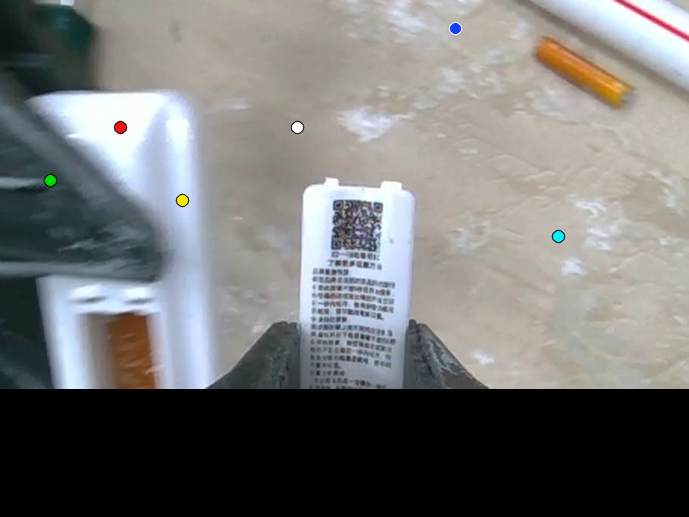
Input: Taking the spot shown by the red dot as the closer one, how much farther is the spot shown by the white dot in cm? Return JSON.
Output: {"estimate_cm": 14.4}
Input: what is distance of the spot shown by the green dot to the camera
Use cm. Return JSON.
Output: {"estimate_cm": 16.4}
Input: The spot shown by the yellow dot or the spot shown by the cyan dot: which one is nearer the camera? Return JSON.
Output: {"estimate": "spot shown by the yellow dot"}
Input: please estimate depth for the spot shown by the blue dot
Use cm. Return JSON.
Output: {"estimate_cm": 29.6}
